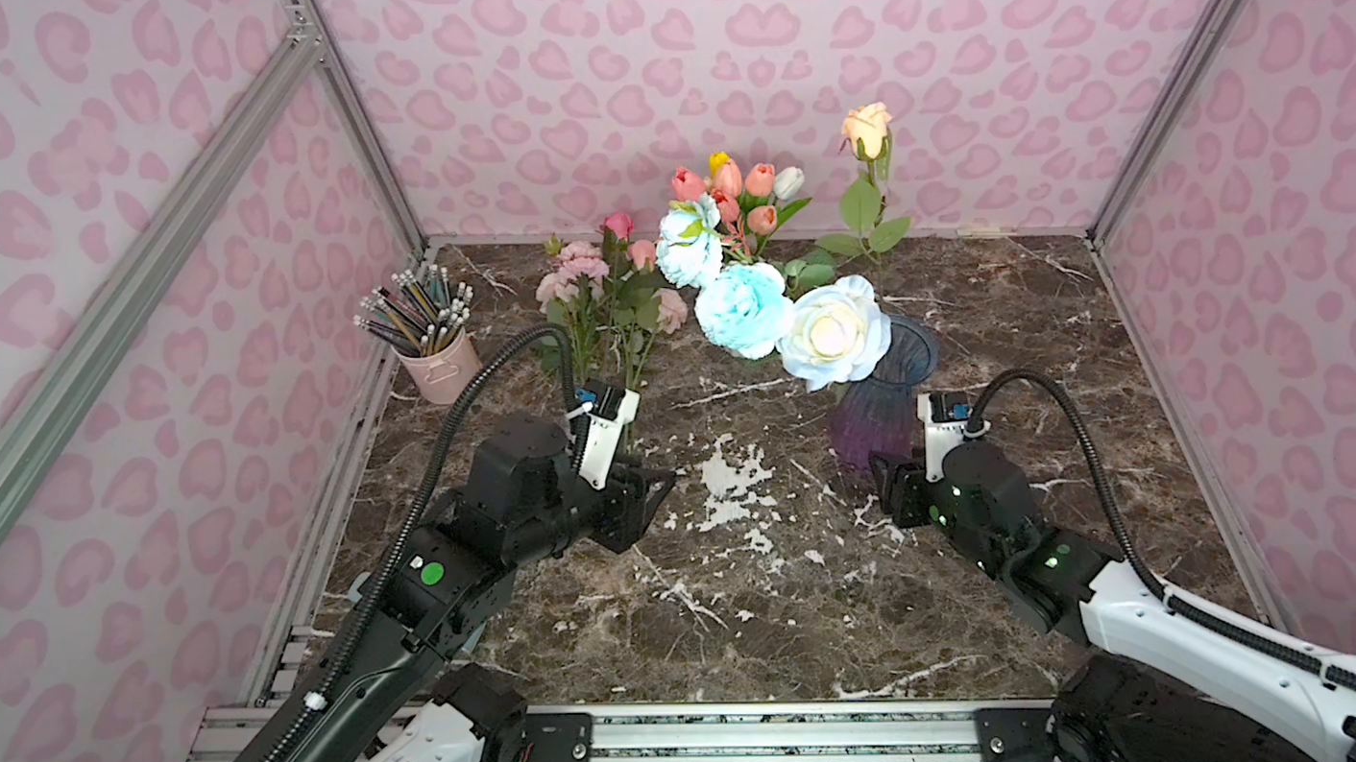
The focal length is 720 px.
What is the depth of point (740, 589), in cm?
86.0
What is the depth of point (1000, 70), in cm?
103.8
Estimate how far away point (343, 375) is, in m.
1.069
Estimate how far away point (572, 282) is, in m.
1.083
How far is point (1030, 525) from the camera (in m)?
0.639
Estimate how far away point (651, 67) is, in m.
1.033
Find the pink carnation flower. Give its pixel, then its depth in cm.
(580, 259), 106.7 cm
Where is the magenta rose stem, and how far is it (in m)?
(616, 297), 1.108 m
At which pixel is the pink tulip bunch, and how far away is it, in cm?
(754, 206), 83.1 cm
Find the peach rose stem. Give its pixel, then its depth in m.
(866, 129), 0.739 m
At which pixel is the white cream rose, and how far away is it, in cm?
(834, 335), 55.3 cm
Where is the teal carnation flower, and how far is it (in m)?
(745, 305), 0.554 m
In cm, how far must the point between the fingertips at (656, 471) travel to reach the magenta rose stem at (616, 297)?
42.5
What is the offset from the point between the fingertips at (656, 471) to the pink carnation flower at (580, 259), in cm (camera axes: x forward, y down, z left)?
33.3, -23.4, 14.3
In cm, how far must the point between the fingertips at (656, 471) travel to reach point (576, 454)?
9.1
